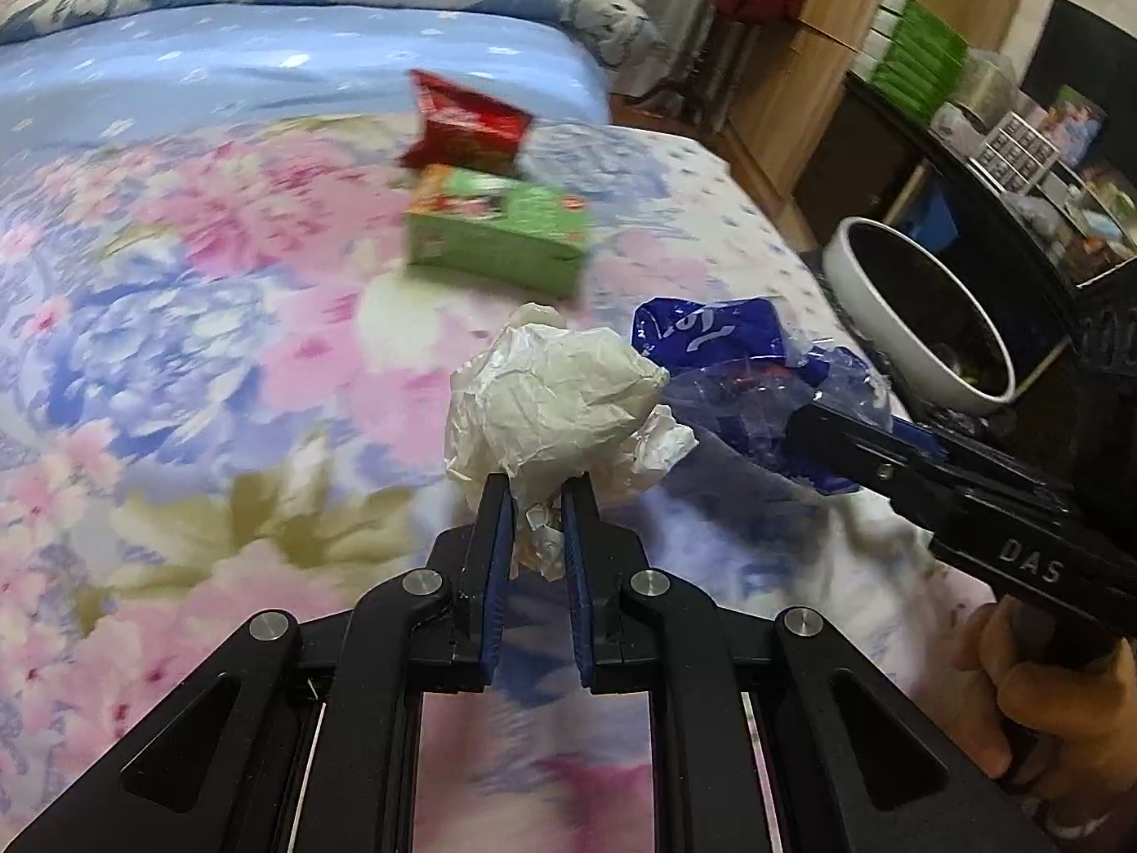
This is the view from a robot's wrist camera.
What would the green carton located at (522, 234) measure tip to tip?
It measures roughly 8.3 centimeters.

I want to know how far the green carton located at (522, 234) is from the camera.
Its depth is about 22.3 centimeters.

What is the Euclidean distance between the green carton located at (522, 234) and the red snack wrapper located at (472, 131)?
About 8.1 centimeters apart.

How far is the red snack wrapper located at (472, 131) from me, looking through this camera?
About 25.5 centimeters from the camera.

